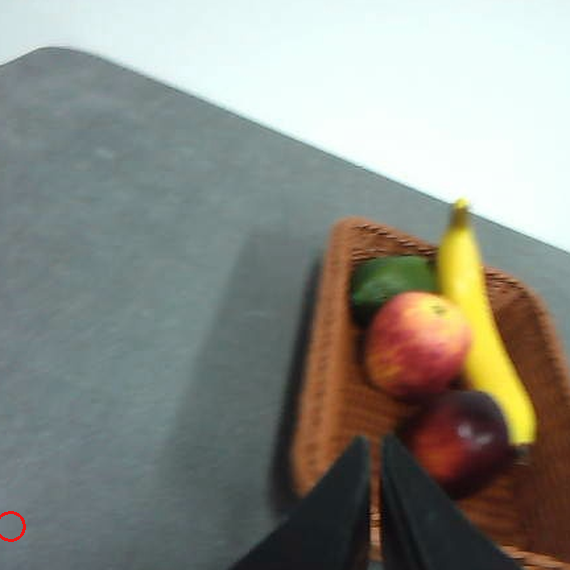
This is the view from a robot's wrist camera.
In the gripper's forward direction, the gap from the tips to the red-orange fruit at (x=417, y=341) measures 243 mm.
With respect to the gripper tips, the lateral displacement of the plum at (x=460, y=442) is 46 mm to the right.
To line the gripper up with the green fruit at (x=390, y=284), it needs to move 10 mm to the right.
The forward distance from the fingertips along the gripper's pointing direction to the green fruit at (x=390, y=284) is 312 mm.
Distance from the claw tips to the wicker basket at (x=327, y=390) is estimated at 195 mm.
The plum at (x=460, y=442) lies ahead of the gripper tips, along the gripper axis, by 179 mm.
